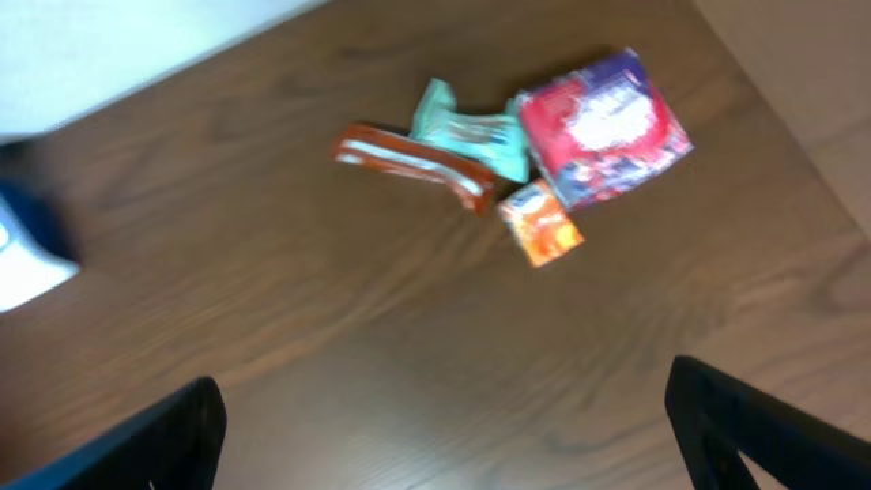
Measured along the approach axis, the fingertips are short of the mint-green packet by 370mm.
The off-center distance of the mint-green packet from the gripper centerline is 48mm to the right.
